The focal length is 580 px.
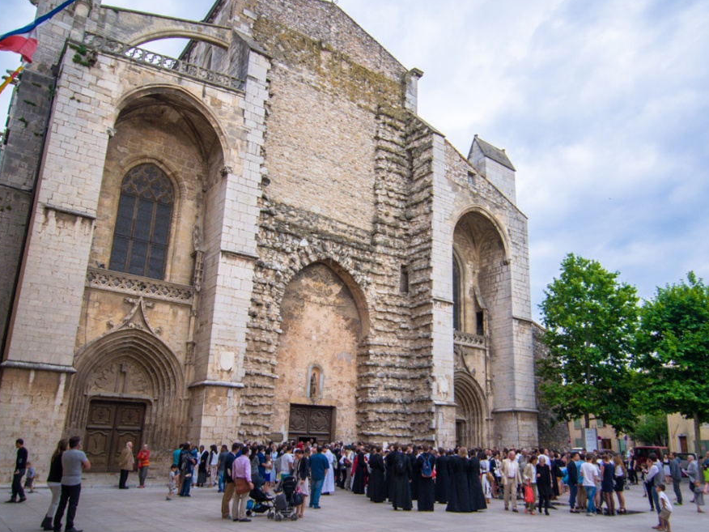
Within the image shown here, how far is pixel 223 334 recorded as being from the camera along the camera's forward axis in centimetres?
1499

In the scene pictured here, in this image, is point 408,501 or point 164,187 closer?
point 408,501

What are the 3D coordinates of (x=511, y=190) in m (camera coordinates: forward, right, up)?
(25.60, 6.96, 3.34)

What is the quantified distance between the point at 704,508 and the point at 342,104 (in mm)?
16466

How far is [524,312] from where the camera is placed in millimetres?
22578

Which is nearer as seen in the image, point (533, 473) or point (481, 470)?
point (533, 473)

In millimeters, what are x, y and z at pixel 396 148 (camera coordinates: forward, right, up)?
(22129, 1598, 4451)

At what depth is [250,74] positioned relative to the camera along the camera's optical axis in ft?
58.2

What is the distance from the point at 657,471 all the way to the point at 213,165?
1377 centimetres

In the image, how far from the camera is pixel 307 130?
19671mm

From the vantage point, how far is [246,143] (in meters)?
17.0

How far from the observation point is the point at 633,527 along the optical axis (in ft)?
33.0

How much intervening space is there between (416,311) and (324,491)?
294 inches

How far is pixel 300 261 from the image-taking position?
1796cm

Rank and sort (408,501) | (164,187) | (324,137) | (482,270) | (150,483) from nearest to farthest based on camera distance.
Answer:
(408,501) → (150,483) → (164,187) → (324,137) → (482,270)

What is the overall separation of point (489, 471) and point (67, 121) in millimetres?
13644

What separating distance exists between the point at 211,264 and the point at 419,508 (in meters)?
8.30

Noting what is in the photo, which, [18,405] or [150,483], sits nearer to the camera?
[18,405]

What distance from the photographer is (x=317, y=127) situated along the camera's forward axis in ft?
65.6

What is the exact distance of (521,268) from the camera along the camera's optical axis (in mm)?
23233

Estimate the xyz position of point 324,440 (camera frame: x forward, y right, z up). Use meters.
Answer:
(17.96, -0.93, -5.44)

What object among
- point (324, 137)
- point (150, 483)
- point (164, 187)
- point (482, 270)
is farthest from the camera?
point (482, 270)

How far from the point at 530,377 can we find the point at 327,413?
27.4 ft
